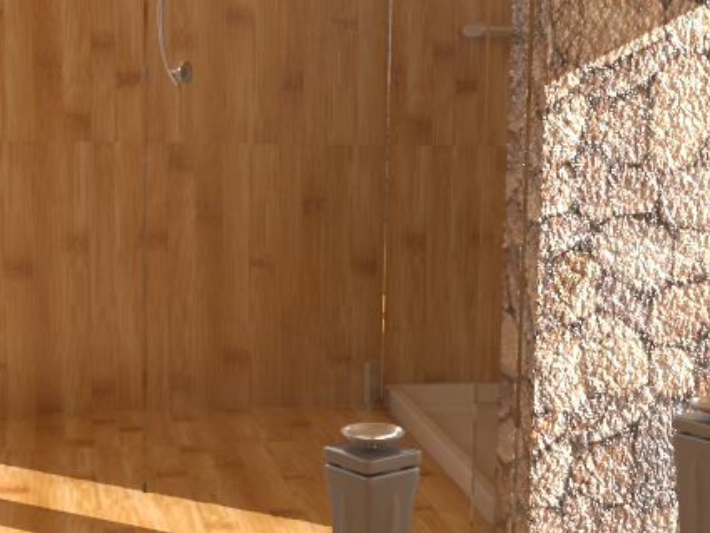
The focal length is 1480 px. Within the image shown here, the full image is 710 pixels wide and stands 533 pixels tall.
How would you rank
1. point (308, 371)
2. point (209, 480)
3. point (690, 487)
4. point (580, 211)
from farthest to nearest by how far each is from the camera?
point (308, 371), point (209, 480), point (580, 211), point (690, 487)

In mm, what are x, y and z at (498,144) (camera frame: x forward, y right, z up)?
(2592, 252, 214)

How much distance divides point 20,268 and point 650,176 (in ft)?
5.49

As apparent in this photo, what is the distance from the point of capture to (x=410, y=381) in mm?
3779

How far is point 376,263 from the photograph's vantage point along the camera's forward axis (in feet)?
12.0

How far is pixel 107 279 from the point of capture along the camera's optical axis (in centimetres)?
359

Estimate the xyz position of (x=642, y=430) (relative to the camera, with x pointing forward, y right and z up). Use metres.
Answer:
(2.56, 0.50, -0.28)

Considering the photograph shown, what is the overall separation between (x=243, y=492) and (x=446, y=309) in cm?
97

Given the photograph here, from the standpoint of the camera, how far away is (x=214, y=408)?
3073mm

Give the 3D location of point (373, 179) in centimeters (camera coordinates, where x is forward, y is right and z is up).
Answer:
(360, 5, 21)

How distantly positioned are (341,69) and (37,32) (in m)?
0.72

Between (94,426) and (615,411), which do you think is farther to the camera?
(94,426)

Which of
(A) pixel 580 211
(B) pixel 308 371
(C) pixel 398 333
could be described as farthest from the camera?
(C) pixel 398 333

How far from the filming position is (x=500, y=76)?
258 centimetres

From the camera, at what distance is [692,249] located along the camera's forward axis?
253 cm

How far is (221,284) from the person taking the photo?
3.05 meters

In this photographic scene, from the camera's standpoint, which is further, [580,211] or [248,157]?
[248,157]

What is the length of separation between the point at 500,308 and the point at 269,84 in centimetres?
85

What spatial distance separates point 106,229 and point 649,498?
1.57m

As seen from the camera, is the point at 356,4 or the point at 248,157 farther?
the point at 356,4

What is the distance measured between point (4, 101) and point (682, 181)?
1.71 metres

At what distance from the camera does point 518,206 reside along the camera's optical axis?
248 centimetres

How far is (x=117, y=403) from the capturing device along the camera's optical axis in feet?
11.9
